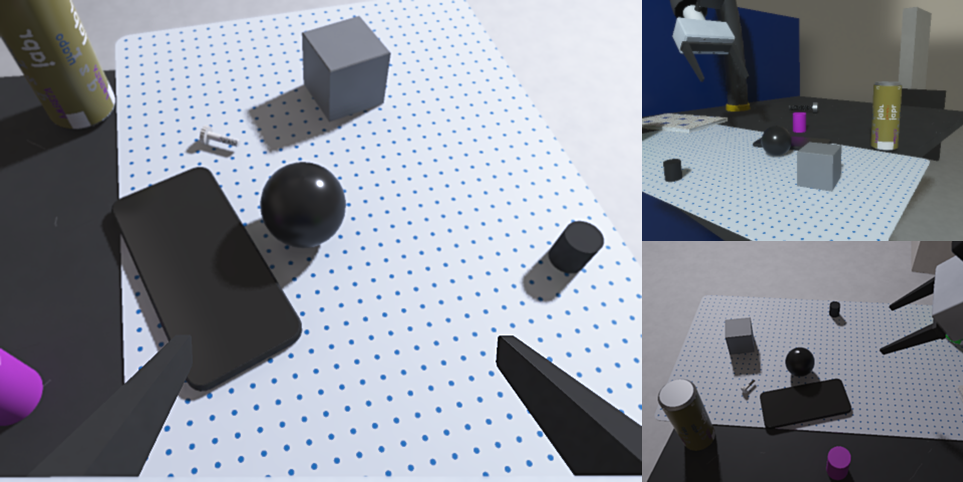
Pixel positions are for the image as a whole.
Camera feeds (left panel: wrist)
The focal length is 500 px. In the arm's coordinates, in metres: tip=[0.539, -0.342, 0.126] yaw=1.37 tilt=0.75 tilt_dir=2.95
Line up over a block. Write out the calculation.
Block: pixel (345, 68)
Spot straight below the gripper: (334, 435)
Gap right in the picture ≈ 0.012 m
Gap up in the picture ≈ 0.247 m
Picture right, in the arm's axes = (cos(yaw), sin(yaw)) = (cos(1.37), sin(1.37)) = (0.199, 0.980)
Picture up, in the arm's axes = (-sin(yaw), cos(yaw)) = (-0.980, 0.199)
Move = gap right · picture right + gap up · picture up = 0.012 · (0.199, 0.980) + 0.247 · (-0.980, 0.199) = (-0.240, 0.061) m
New position = tip + move = (0.539, -0.342) + (-0.240, 0.061) = (0.299, -0.281) m
Distance to move = √((-0.240)² + 0.061²) = 0.248 m
Lined up already (within 0.02 m)? 0.248 ≥ 0.02, so no
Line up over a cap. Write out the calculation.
Cap: pixel (576, 247)
Spot straight below the gripper: (334, 435)
Gap right in the picture ≈ 0.153 m
Gap up in the picture ≈ 0.106 m
Picture right, in the arm's axes = (cos(yaw), sin(yaw)) = (cos(1.37), sin(1.37)) = (0.199, 0.980)
Picture up, in the arm's axes = (-sin(yaw), cos(yaw)) = (-0.980, 0.199)
Move = gap right · picture right + gap up · picture up = 0.153 · (0.199, 0.980) + 0.106 · (-0.980, 0.199) = (-0.073, 0.171) m
New position = tip + move = (0.539, -0.342) + (-0.073, 0.171) = (0.466, -0.171) m
Distance to move = √((-0.073)² + 0.171²) = 0.186 m
Lined up already (within 0.02 m)? 0.186 ≥ 0.02, so no
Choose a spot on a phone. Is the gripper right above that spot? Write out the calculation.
Phone: pixel (205, 275)
Spot straight below the gripper: (334, 435)
Gap right in the picture ≈ -0.082 m
Gap up in the picture ≈ 0.097 m
Picture right, in the arm's axes = (cos(yaw), sin(yaw)) = (cos(1.37), sin(1.37)) = (0.199, 0.980)
Picture up, in the arm's axes = (-sin(yaw), cos(yaw)) = (-0.980, 0.199)
Move = gap right · picture right + gap up · picture up = -0.082 · (0.199, 0.980) + 0.097 · (-0.980, 0.199) = (-0.111, -0.061) m
New position = tip + move = (0.539, -0.342) + (-0.111, -0.061) = (0.428, -0.403) m
Distance to move = √((-0.111)² + (-0.061)²) = 0.127 m
Lined up (within 0.02 m)? 0.127 ≥ 0.02, so no
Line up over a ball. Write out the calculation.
Ball: pixel (303, 205)
Spot straight below the gripper: (334, 435)
Gap right in the picture ≈ -0.018 m
Gap up in the picture ≈ 0.122 m
Picture right, in the arm's axes = (cos(yaw), sin(yaw)) = (cos(1.37), sin(1.37)) = (0.199, 0.980)
Picture up, in the arm's axes = (-sin(yaw), cos(yaw)) = (-0.980, 0.199)
Move = gap right · picture right + gap up · picture up = -0.018 · (0.199, 0.980) + 0.122 · (-0.980, 0.199) = (-0.123, 0.007) m
New position = tip + move = (0.539, -0.342) + (-0.123, 0.007) = (0.416, -0.335) m
Distance to move = √((-0.123)² + 0.007²) = 0.123 m
Lined up already (within 0.02 m)? 0.123 ≥ 0.02, so no
